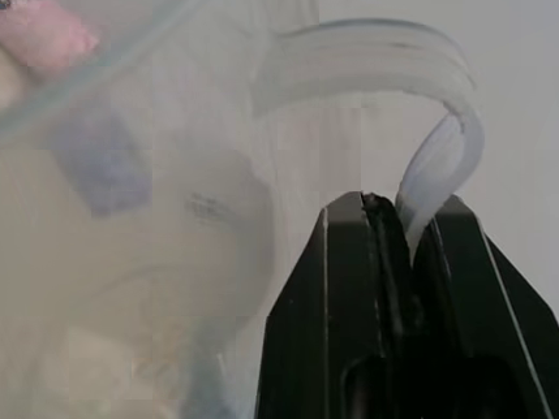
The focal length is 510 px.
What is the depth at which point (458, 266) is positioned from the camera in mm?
64

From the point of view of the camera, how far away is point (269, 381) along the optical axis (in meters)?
0.059

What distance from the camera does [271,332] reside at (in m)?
0.064

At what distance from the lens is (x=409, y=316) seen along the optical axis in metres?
0.062

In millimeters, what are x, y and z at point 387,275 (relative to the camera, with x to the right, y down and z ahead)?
(14, 9, 67)

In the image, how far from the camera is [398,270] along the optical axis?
0.067 meters

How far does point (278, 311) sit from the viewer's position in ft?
0.215

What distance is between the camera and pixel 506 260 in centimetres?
6.7

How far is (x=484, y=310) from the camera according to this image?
0.197 feet

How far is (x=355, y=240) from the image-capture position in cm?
7.0
